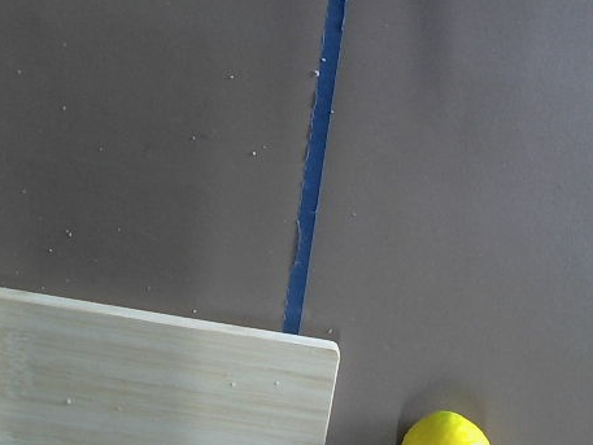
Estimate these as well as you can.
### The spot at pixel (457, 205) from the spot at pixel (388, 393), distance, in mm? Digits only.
117

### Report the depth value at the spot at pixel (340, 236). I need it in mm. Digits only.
340

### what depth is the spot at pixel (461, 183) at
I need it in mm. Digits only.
336

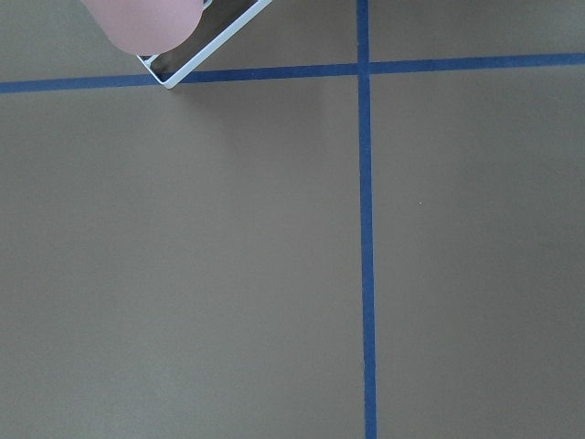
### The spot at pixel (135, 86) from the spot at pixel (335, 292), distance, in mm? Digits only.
252

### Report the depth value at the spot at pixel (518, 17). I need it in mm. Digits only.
349

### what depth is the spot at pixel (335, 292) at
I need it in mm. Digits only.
366

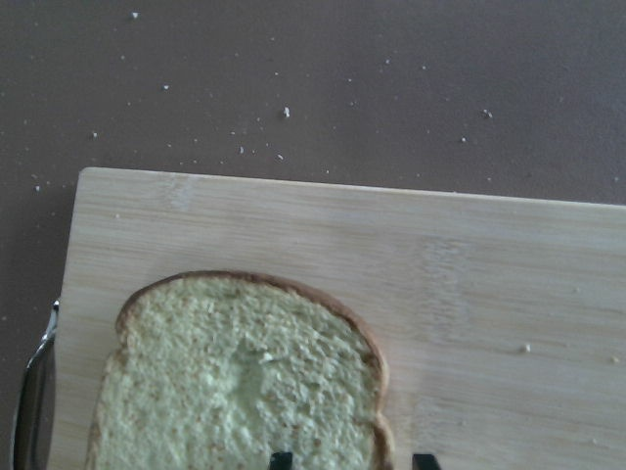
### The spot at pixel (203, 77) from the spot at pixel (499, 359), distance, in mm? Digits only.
176

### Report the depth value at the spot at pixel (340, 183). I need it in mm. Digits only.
195

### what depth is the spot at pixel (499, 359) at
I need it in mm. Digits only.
161

